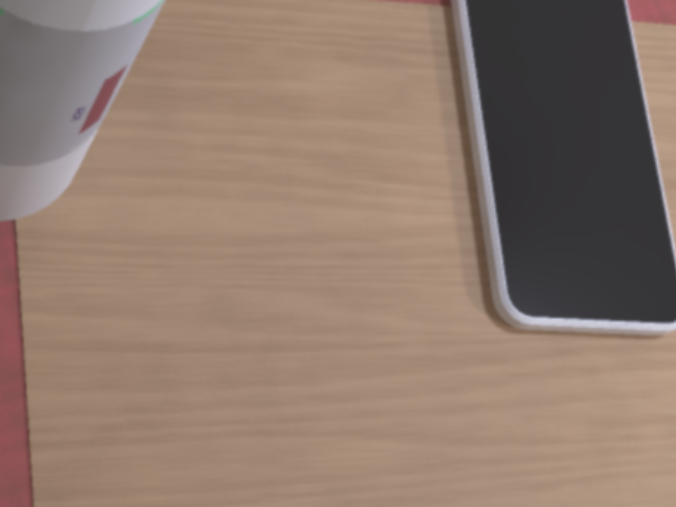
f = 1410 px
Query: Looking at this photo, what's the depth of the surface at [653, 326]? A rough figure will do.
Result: About 49 cm
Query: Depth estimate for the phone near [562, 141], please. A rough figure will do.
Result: About 51 cm
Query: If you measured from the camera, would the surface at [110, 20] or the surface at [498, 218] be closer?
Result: The surface at [110, 20]
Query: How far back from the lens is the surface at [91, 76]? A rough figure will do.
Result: About 35 cm
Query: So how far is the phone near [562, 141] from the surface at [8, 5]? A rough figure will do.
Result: About 25 cm
